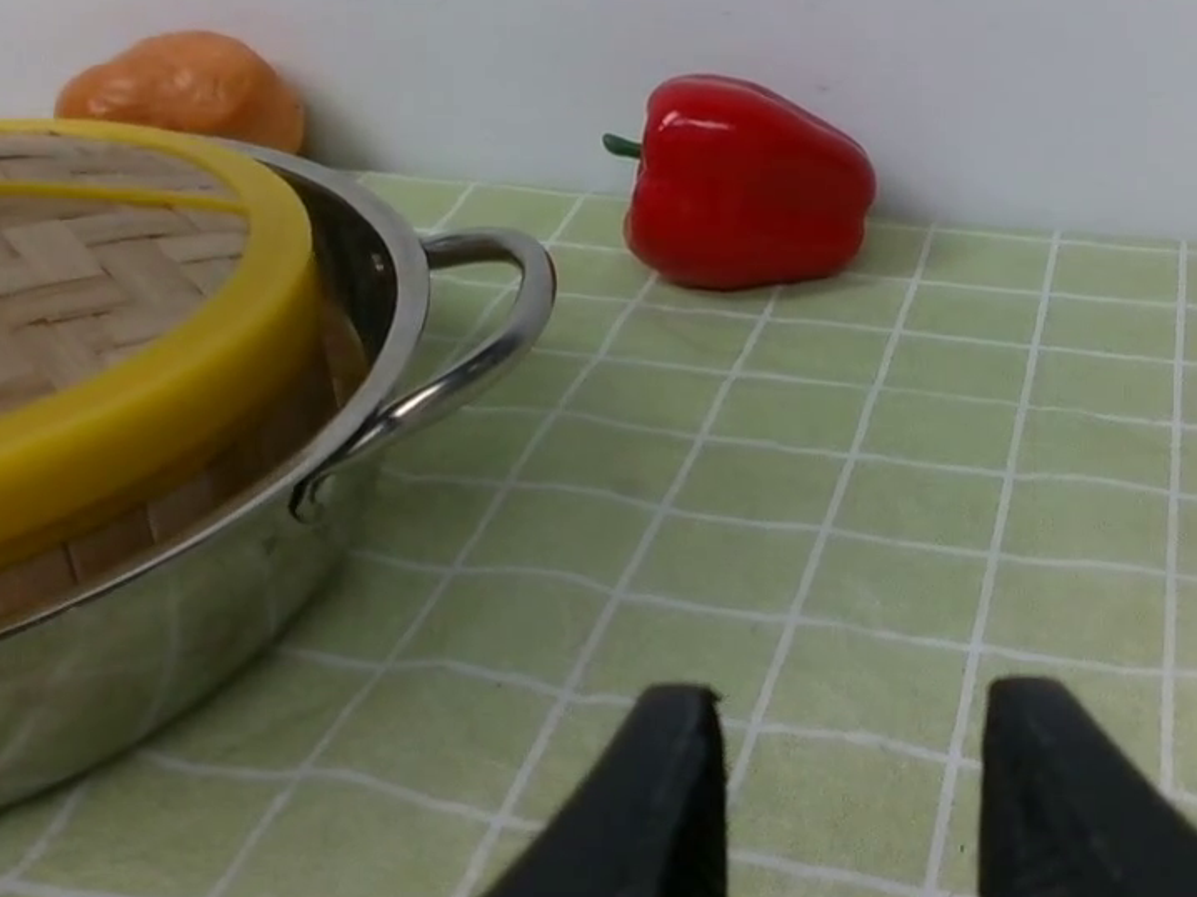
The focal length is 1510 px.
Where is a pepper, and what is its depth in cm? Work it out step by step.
Position in the image: (754, 182)
Endpoints: (632, 194), (869, 161)
Size in pixels = √((869 − 632)² + (194 − 161)²) = 239 px
Real size ≈ 8.8 cm
Depth = focal length × real size ÷ size in pixels = 1510 × 8.8 ÷ 239 = 55.6 cm
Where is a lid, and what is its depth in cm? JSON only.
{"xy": [14, 302], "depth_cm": 34.6}
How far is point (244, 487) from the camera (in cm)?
35.7
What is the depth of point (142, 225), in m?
0.385
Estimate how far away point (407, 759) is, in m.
0.359
